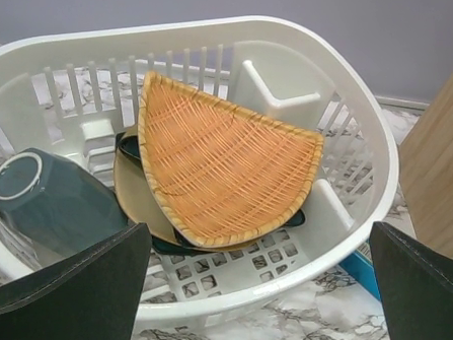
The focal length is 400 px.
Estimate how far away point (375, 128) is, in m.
0.445
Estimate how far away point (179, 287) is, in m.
0.443
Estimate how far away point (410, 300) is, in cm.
10.8
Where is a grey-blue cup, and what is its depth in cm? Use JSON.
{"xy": [44, 195], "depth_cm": 32.8}
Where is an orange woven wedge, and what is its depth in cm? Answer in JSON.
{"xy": [230, 172], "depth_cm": 46.9}
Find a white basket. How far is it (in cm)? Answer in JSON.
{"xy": [55, 93], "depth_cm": 43.2}
